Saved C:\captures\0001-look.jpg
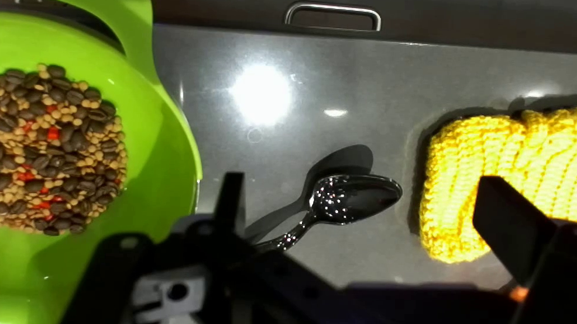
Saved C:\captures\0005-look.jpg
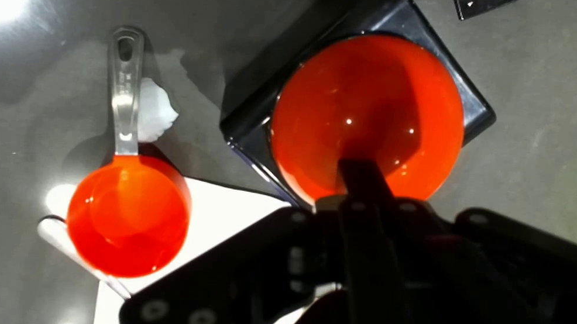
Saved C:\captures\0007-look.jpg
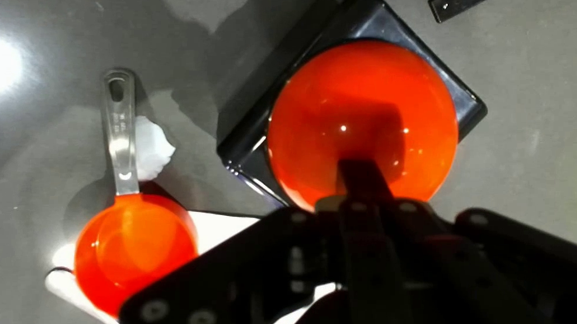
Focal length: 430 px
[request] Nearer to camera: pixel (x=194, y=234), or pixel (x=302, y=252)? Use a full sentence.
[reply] Of pixel (x=194, y=234) and pixel (x=302, y=252), the camera is closer to pixel (x=302, y=252).
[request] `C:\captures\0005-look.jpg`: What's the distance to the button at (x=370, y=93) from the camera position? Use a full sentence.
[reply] The button at (x=370, y=93) lies at roughly 17.3 centimeters from the camera.
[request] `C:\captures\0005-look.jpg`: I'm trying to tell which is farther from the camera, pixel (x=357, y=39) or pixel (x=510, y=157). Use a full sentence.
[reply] Comparing how far pixel (x=357, y=39) and pixel (x=510, y=157) are from the camera, the farther is pixel (x=510, y=157).
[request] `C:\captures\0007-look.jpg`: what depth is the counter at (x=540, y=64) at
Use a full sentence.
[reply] The counter at (x=540, y=64) appears at a camera distance of 29.2 centimeters.
